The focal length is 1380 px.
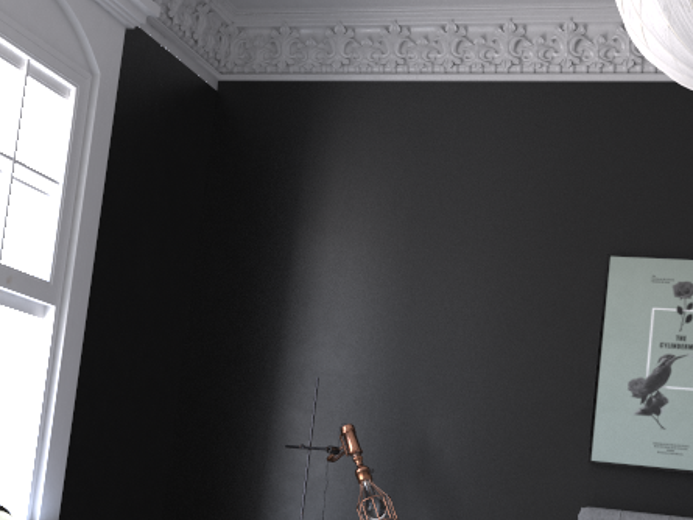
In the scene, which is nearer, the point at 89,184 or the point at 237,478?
the point at 89,184

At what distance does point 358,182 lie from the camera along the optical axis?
7687 mm

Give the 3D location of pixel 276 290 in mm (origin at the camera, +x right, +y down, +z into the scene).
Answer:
(-392, 171, 7707)

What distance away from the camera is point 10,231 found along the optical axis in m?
5.91

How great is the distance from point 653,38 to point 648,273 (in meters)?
3.74

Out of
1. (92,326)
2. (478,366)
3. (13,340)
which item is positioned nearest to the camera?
(13,340)

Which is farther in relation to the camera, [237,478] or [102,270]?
[237,478]

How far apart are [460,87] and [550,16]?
23.7 inches

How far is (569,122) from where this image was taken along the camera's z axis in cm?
739

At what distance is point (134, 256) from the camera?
7.19 metres

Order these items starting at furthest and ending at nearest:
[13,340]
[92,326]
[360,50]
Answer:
[360,50] > [92,326] > [13,340]

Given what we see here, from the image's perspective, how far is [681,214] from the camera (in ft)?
23.3

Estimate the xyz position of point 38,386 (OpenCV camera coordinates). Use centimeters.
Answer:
(-140, 57, 619)

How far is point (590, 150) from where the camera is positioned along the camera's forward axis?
7.33 m

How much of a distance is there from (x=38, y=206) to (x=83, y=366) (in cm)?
97

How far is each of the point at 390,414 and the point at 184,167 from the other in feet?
5.89

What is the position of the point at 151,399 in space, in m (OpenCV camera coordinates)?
(-1.06, 0.76, 7.45)

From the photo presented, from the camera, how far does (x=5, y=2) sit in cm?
581

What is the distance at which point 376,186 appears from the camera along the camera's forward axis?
765 cm

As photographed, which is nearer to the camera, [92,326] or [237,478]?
[92,326]

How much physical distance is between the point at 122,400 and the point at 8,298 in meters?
1.32

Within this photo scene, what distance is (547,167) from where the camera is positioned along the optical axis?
7.38m

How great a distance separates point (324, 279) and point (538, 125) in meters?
1.41
